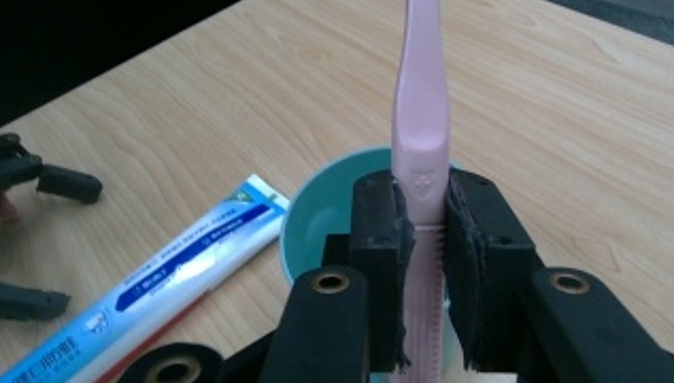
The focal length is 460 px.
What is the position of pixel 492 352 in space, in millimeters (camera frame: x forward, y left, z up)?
(77, -26, -27)

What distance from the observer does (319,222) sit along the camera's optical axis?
213 millimetres

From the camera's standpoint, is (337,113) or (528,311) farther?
(337,113)

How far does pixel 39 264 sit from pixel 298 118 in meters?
0.217

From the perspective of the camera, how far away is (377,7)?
1.557 feet

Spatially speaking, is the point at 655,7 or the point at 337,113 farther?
the point at 655,7

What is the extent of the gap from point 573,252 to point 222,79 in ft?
1.114

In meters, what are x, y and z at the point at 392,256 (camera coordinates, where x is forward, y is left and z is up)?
(0.074, -0.009, -0.010)

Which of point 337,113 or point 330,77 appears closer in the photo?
point 337,113

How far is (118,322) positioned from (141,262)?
67 millimetres

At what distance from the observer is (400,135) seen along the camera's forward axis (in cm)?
8.6

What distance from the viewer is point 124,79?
48.1 centimetres

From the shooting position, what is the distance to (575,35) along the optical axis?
0.387 meters

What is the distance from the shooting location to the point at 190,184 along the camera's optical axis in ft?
1.208

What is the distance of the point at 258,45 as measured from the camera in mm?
472

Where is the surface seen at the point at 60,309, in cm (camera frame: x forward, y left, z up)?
(31.1, 17.4, -7.5)

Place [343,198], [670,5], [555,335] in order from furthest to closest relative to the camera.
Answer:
1. [670,5]
2. [343,198]
3. [555,335]

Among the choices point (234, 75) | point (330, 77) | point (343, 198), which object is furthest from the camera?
point (234, 75)

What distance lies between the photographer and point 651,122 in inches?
12.28

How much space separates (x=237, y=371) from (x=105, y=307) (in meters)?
0.245

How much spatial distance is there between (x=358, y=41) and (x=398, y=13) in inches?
2.23

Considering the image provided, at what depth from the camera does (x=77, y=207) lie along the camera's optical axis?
14.92 inches

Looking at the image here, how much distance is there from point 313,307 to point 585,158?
29.9 cm
